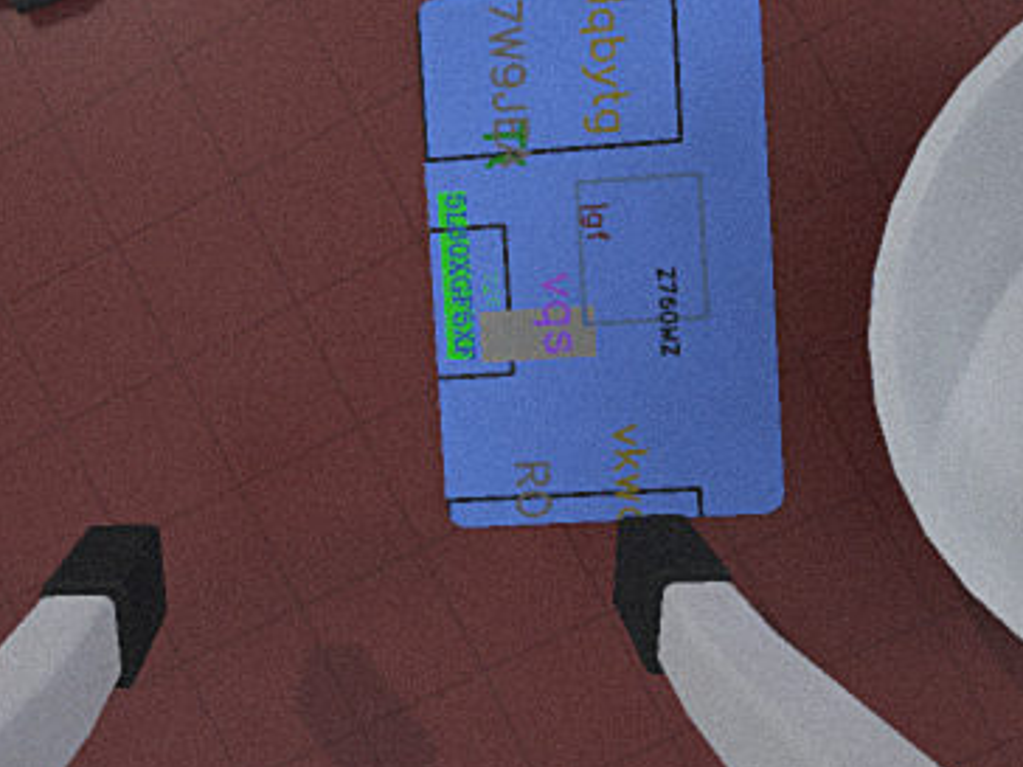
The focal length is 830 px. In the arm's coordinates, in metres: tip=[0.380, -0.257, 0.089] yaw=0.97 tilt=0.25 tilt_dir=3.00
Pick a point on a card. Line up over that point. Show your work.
Card: pixel (602, 251)
Where the gripper would land: (407, 523)
Error right in the picture ≈ 0.032 m
Error up in the picture ≈ 0.044 m
Picture right, in the arm's axes = (cos(yaw), sin(yaw)) = (cos(0.97), sin(0.97)) = (0.565, 0.825)
Picture up, in the arm's axes = (-sin(yaw), cos(yaw)) = (-0.825, 0.565)
Move = error right × picture right + error up × picture up = 0.032 × (0.565, 0.825) + 0.044 × (-0.825, 0.565) = (-0.018, 0.051) m
New position = tip + move = (0.380, -0.257) + (-0.018, 0.051) = (0.362, -0.206) m
Length of the move = √((-0.018)² + 0.051²) = 0.054 m
Already lined up (within 0.02 m)? 0.054 ≥ 0.02, so no
